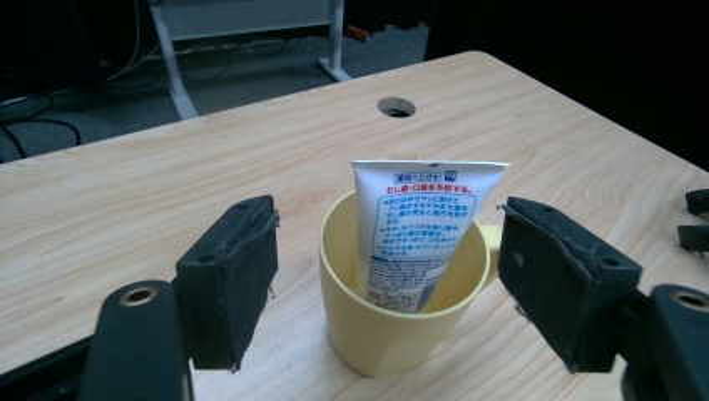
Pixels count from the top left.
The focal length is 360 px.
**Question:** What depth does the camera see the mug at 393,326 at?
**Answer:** 16.4 centimetres.

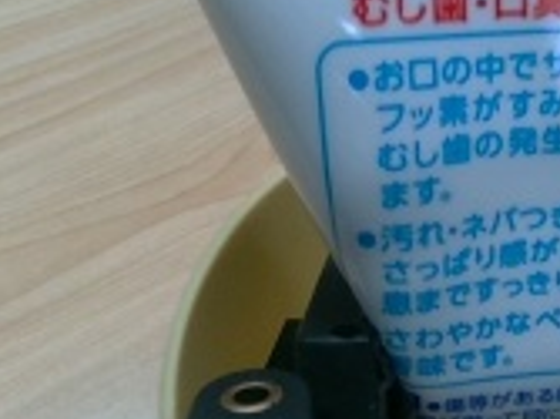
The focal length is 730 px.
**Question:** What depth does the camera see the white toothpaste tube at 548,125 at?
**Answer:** 5.4 centimetres.

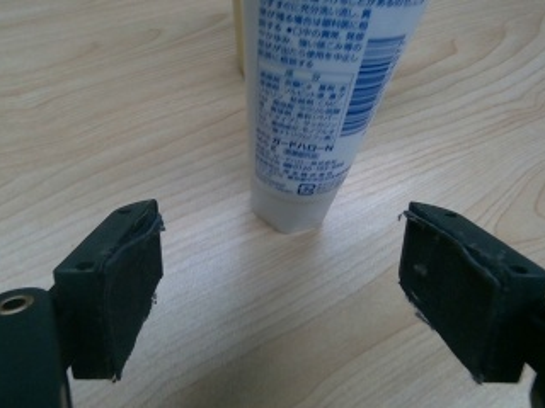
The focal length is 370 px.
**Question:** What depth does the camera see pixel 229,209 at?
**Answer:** 16.9 centimetres.

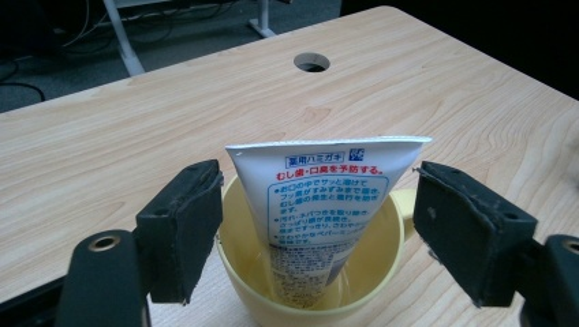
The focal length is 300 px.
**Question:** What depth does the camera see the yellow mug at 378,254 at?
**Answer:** 15.1 centimetres.

